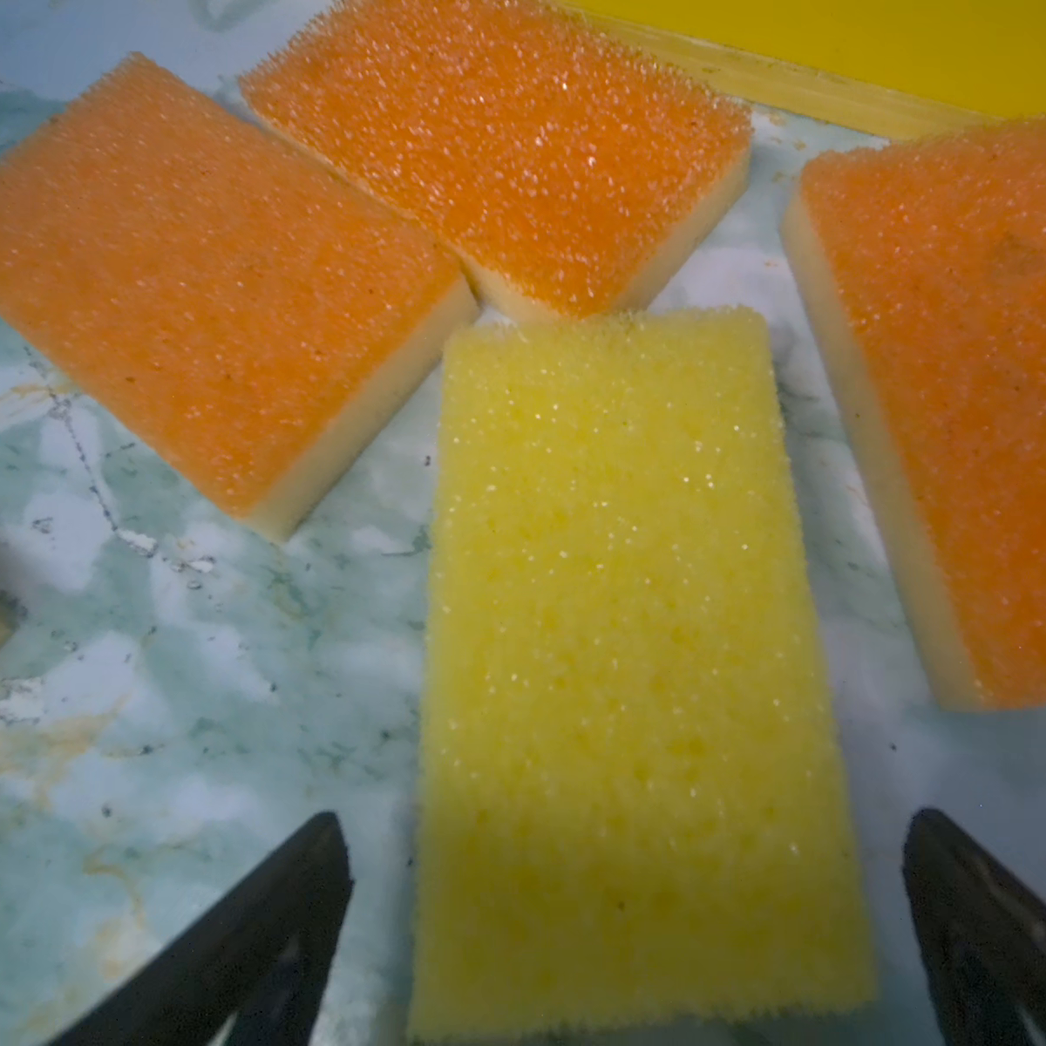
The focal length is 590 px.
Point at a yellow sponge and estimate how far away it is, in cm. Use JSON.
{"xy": [639, 847], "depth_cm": 9.4}
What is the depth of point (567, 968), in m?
0.088
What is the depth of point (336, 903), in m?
0.096
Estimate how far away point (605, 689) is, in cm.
10.2
